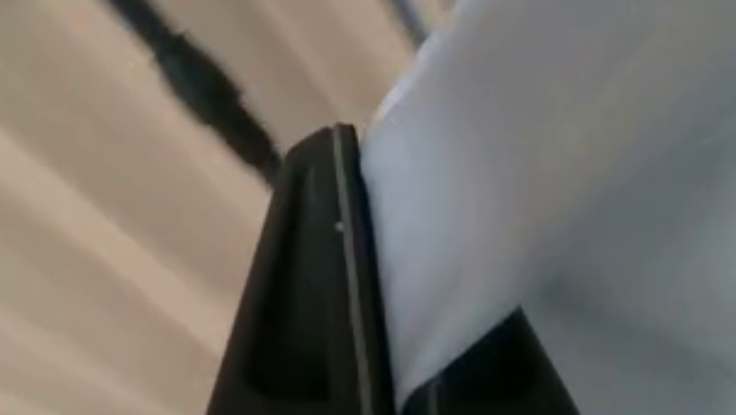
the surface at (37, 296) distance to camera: 0.916 m
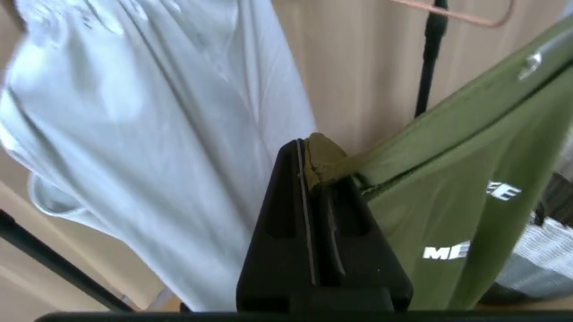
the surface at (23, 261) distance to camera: 0.783 m
